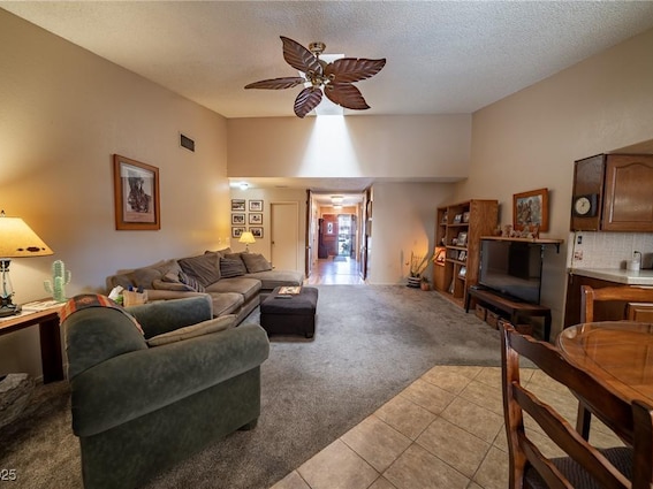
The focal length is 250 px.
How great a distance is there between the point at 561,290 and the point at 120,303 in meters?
4.54

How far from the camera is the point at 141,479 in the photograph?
3.83ft

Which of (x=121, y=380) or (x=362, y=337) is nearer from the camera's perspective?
(x=121, y=380)

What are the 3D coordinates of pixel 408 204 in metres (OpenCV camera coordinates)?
(1.71, -0.85, 5.33)

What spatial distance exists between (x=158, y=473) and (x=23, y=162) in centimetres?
253

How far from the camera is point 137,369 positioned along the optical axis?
1.10 meters

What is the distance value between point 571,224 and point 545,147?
3.48 feet

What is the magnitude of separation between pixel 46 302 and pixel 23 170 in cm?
108

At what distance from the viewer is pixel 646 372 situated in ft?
3.03

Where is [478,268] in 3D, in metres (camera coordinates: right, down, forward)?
(2.33, 0.37, 3.92)

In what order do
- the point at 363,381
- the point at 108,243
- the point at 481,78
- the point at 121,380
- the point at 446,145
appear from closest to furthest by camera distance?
the point at 121,380, the point at 363,381, the point at 108,243, the point at 481,78, the point at 446,145

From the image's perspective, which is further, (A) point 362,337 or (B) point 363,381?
(A) point 362,337

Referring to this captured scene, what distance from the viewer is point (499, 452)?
4.80ft

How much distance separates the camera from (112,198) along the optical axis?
8.69 feet

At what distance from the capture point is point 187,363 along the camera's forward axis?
1.22 metres

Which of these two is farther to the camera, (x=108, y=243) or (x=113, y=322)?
(x=108, y=243)

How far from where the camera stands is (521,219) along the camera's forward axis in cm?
348

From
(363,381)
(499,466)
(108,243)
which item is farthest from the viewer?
(108,243)

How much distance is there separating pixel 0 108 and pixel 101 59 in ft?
3.73

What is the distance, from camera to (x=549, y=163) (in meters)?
3.09

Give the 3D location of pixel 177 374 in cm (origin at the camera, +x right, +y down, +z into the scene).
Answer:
(-72, 63, 119)

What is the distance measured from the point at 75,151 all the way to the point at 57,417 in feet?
7.26

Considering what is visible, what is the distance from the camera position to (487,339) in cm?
292
